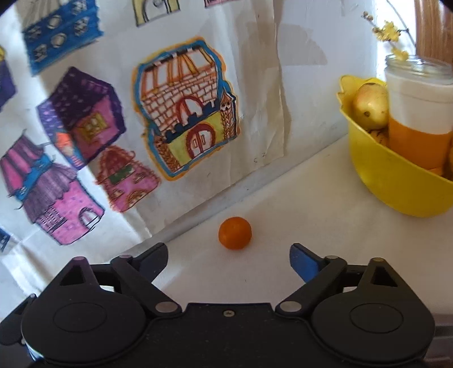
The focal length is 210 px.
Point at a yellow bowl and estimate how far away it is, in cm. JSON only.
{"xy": [391, 181], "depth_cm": 16.0}
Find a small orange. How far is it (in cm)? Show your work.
Position in the image: (235, 233)
Edges: (218, 233), (252, 233)
Apparent span = 252 - 218 = 34 px
Actual span ≈ 3.4 cm
Depth = focal length * actual span / apparent span = 210 * 3.4 / 34 = 21.0 cm
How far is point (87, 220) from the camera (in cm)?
16.3
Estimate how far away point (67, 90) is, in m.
0.10
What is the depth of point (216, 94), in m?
0.16
